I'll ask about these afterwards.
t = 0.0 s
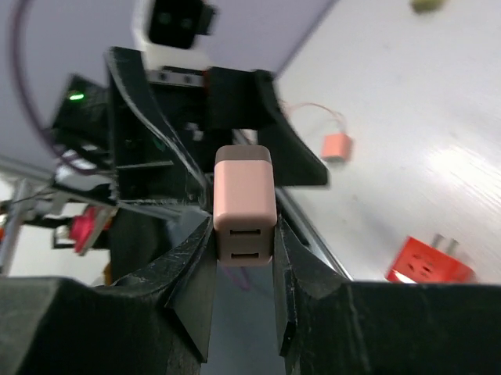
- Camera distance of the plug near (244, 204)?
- 0.126 m
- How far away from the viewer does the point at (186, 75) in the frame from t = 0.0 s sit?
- 0.244 m
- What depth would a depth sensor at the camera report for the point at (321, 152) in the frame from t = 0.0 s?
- 0.544 m
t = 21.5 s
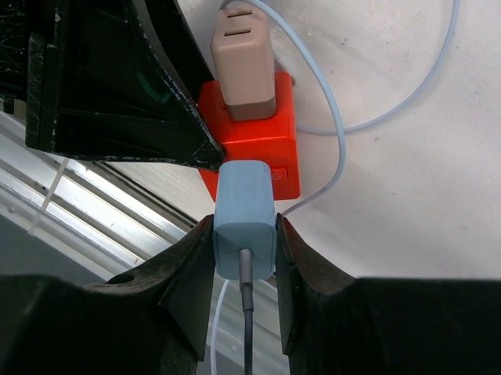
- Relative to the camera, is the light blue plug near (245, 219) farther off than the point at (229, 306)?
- no
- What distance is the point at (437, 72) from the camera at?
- 0.216 m
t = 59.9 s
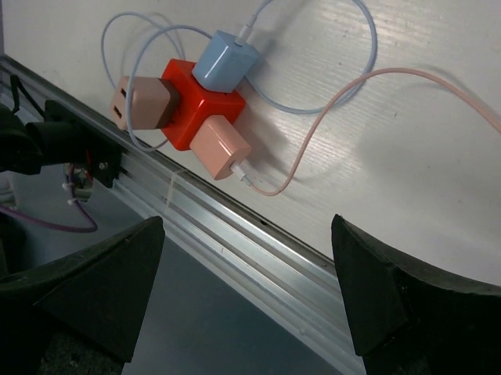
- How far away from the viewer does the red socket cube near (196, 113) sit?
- 0.260 m
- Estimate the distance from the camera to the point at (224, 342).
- 0.383 m
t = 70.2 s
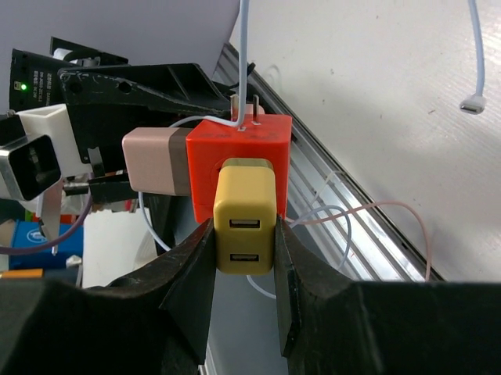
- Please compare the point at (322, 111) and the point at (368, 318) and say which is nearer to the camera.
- the point at (368, 318)
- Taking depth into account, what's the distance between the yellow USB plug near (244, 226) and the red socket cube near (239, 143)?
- 0.049 m
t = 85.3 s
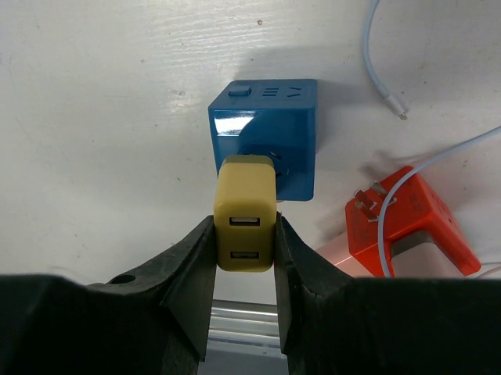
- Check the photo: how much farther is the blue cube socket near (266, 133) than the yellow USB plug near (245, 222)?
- 0.036 m
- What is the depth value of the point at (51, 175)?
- 0.294 m
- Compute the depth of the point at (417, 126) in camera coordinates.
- 0.208 m
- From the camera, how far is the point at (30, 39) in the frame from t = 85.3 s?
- 0.223 m
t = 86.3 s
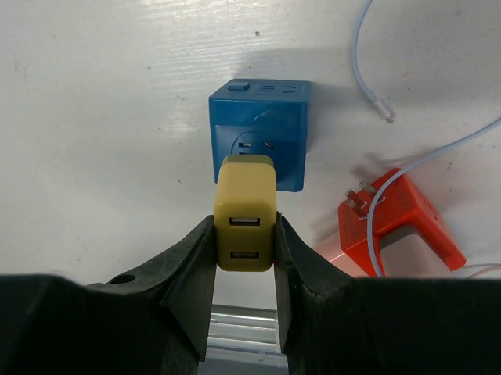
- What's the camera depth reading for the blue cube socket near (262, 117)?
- 0.176 m
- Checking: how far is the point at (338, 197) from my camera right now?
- 0.260 m
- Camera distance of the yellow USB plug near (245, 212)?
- 0.126 m
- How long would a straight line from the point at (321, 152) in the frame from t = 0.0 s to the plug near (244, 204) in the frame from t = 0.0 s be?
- 0.441 m
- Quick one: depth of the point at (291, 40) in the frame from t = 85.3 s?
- 0.193 m
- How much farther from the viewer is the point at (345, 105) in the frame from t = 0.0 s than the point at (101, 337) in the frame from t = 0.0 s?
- 0.539 m
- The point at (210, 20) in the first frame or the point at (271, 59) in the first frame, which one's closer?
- the point at (210, 20) in the first frame
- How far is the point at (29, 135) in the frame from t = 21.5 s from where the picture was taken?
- 0.119 m
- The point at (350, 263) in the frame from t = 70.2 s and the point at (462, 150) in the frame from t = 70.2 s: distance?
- 0.173 m
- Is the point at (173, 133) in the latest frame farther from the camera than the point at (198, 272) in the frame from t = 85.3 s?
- yes
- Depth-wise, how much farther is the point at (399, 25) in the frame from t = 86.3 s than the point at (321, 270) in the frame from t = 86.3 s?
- 0.110 m
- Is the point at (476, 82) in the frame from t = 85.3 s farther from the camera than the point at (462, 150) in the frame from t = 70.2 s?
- no
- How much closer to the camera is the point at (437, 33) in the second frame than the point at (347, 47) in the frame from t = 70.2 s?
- 0.194 m
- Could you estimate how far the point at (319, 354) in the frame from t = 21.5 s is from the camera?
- 0.062 m
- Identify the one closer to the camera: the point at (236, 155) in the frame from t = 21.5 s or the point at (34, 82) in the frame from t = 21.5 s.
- the point at (34, 82) in the frame from t = 21.5 s
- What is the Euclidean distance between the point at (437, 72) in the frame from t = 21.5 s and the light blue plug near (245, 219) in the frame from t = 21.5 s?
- 0.187 m
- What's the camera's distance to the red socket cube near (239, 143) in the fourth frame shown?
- 0.159 m
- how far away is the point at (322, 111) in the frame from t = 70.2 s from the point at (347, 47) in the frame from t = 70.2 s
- 0.088 m
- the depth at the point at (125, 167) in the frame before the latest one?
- 0.272 m
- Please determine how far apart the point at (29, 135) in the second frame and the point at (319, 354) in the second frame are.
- 0.129 m
